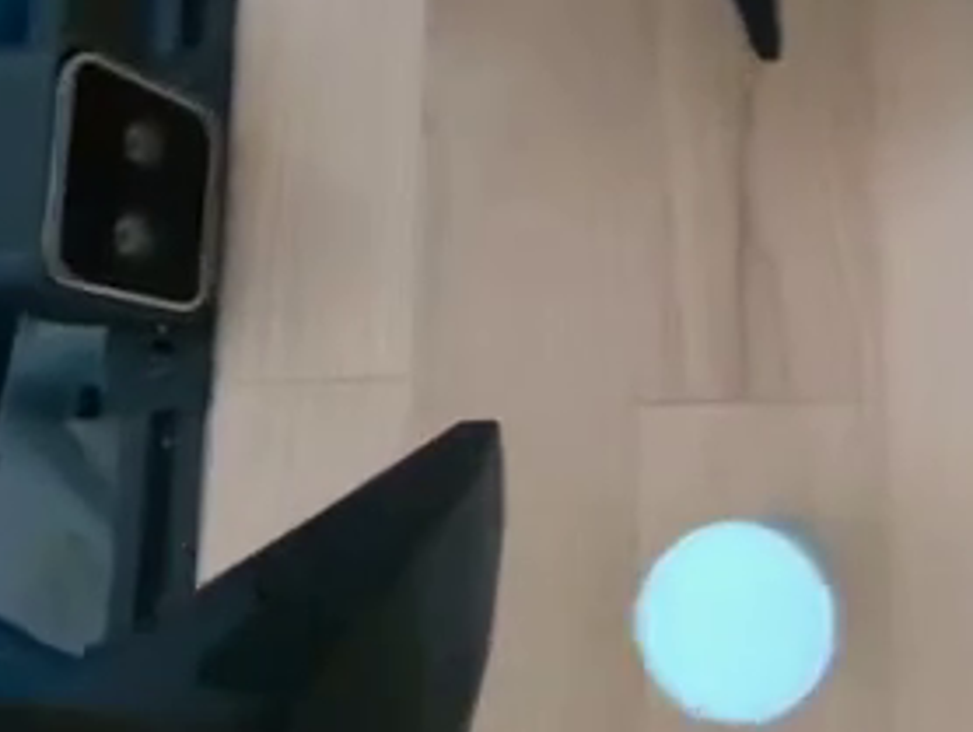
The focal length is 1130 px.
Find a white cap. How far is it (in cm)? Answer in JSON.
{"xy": [733, 600], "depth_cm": 15.1}
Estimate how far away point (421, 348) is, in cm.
22.8
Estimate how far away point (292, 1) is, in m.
0.25
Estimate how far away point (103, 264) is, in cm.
20.1
